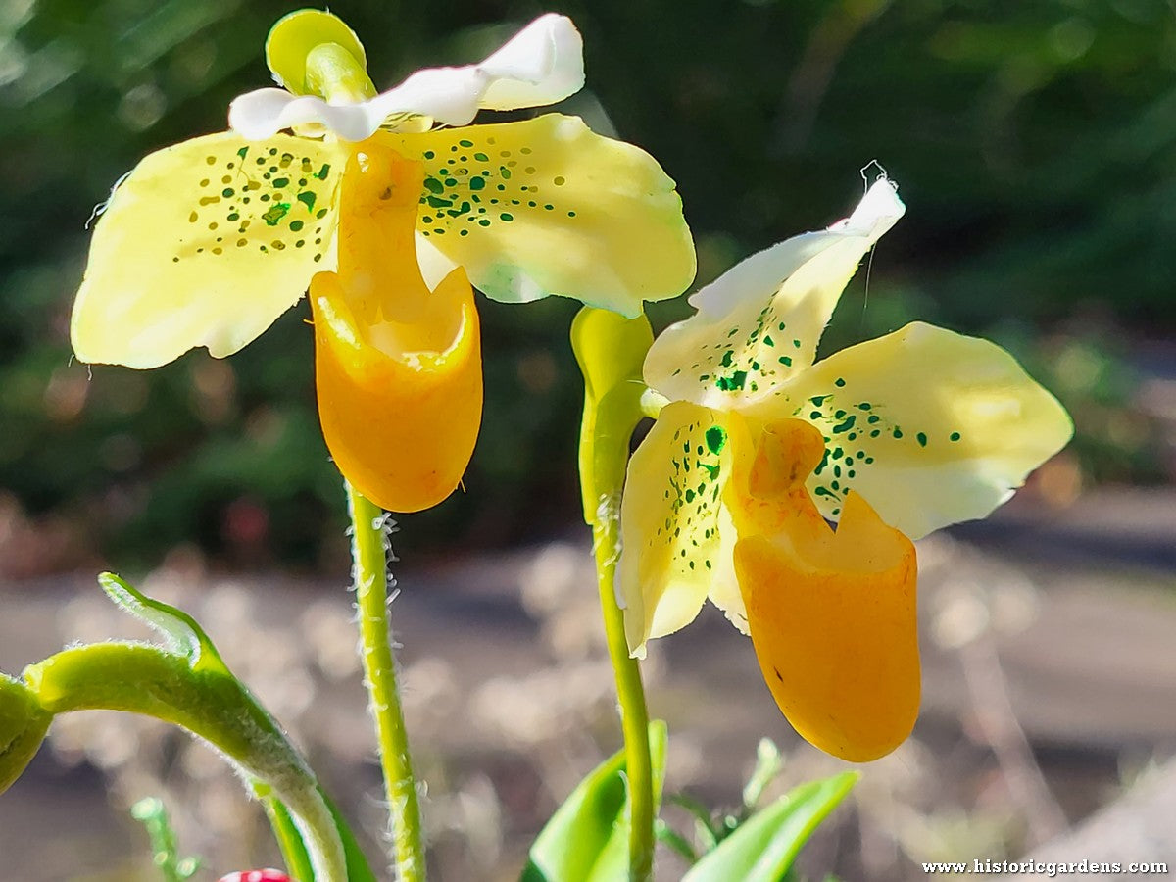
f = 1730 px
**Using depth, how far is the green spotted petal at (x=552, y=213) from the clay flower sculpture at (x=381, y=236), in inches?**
0.8

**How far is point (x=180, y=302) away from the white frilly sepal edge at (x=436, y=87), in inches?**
1.8

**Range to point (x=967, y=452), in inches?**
8.7

